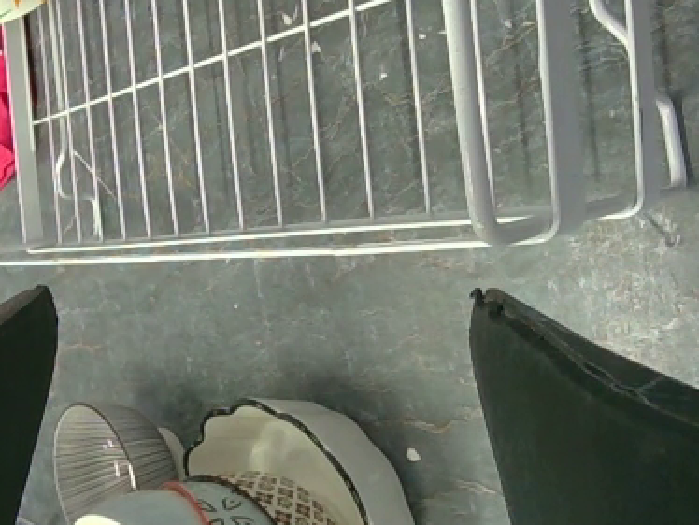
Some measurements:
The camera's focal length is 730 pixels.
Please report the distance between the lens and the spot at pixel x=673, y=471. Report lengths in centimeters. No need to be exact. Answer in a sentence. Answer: From the viewpoint of this photo, the spot at pixel x=673, y=471 is 8 centimetres away.
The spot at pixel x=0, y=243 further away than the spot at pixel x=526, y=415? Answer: Yes.
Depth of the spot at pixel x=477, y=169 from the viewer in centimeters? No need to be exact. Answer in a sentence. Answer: The estimated depth of the spot at pixel x=477, y=169 from the camera is 16 centimetres.
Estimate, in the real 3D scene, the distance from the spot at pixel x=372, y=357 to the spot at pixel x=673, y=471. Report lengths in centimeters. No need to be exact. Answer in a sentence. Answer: In the real scene, the spot at pixel x=372, y=357 and the spot at pixel x=673, y=471 are separated by 29 centimetres, point to point.
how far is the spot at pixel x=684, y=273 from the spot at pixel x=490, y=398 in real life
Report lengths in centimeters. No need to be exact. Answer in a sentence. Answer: distance from the spot at pixel x=490, y=398 to the spot at pixel x=684, y=273 is roughly 16 centimetres
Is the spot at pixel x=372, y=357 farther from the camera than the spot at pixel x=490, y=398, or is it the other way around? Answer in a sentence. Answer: Measured from the camera, the farther of the spot at pixel x=372, y=357 and the spot at pixel x=490, y=398 is the spot at pixel x=372, y=357.
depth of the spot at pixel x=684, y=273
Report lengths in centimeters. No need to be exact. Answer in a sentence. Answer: In camera coordinates, the spot at pixel x=684, y=273 has a depth of 27 centimetres.
